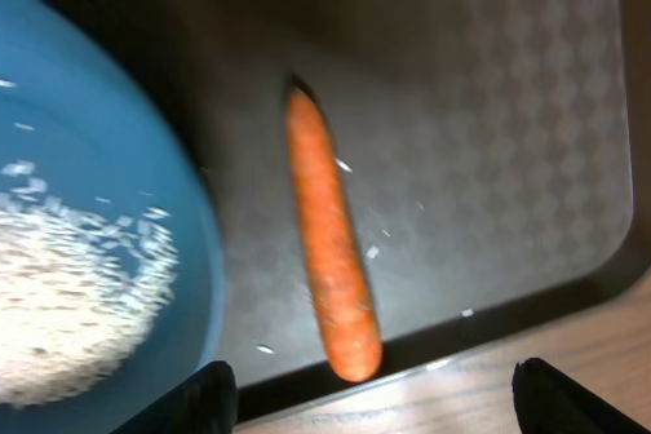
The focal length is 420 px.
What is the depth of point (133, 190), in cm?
18.1
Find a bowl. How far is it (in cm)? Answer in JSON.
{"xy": [76, 194], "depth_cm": 17.8}
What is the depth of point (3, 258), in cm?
17.8
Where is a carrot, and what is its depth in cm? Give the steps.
Position in the image: (331, 246)
Edge pixels: (291, 75), (361, 381)
Apparent span = √((361 − 291)² + (381 − 75)²) = 314 px
Physical span ≈ 14.3 cm
Depth = focal length × physical span ÷ apparent span = 420 × 14.3 ÷ 314 = 19.1 cm
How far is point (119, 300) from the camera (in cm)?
19.3
